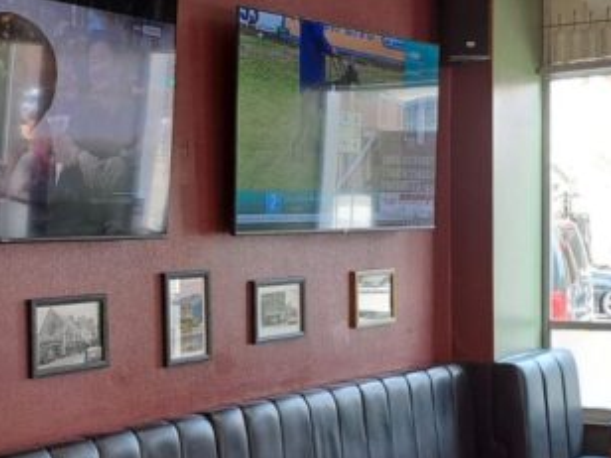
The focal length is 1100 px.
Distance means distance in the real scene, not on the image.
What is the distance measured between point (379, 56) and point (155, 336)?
5.77ft

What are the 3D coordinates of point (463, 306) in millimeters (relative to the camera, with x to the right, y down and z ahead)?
(783, 395, 5685)

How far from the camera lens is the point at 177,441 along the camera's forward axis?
365 cm

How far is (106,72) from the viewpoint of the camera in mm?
3559

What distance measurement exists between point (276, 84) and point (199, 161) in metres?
0.47

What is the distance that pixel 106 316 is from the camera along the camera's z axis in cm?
368

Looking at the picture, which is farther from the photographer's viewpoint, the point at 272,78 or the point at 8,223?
the point at 272,78

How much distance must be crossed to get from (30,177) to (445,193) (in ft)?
9.36

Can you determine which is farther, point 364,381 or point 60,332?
point 364,381

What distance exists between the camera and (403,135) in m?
5.14

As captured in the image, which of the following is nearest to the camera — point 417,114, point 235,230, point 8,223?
point 8,223

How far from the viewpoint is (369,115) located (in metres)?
4.93

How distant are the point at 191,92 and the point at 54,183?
2.86ft

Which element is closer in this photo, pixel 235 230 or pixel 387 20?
pixel 235 230

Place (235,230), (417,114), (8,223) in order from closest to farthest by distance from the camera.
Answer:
1. (8,223)
2. (235,230)
3. (417,114)

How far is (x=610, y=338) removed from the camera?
606cm

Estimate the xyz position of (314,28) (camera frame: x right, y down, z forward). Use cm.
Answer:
(3, -80, 452)

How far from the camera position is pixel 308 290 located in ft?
15.5

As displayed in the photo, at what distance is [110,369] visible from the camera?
3706mm

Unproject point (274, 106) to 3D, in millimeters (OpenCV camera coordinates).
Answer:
(-125, -474, 4328)

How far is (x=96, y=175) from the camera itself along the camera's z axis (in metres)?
3.55

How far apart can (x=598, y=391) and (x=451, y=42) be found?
203 centimetres

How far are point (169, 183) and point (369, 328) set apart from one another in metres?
1.58
